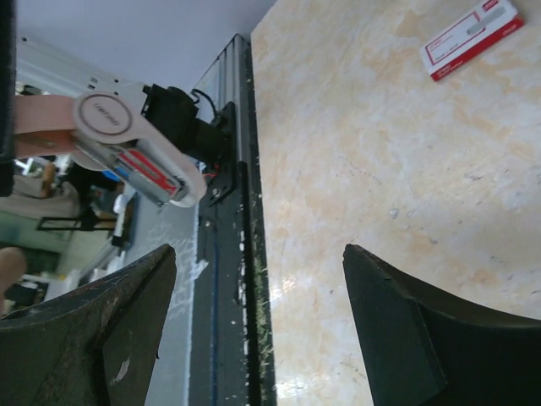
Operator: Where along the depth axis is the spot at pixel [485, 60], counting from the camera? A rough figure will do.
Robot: approx. 10 in
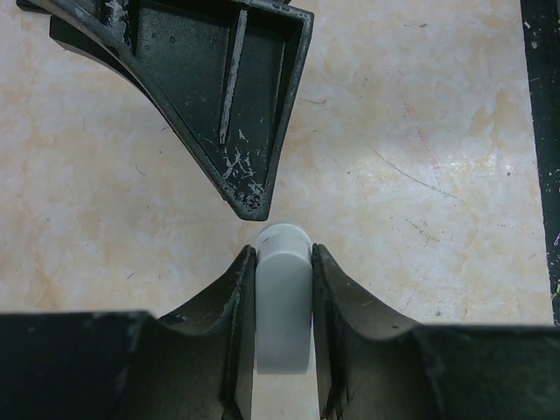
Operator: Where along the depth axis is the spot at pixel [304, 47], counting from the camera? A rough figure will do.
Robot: approx. 5 in
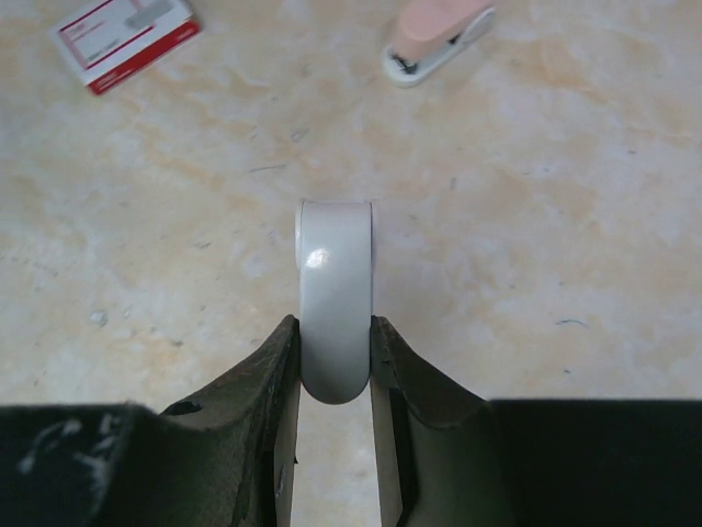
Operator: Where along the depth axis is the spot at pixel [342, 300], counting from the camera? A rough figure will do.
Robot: approx. 5 in
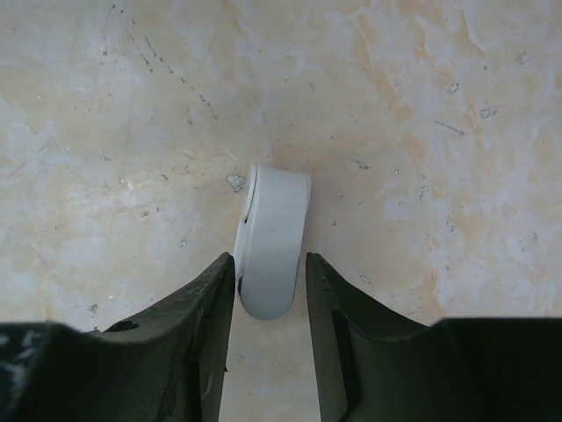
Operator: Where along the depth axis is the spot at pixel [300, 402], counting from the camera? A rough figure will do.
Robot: approx. 7 in
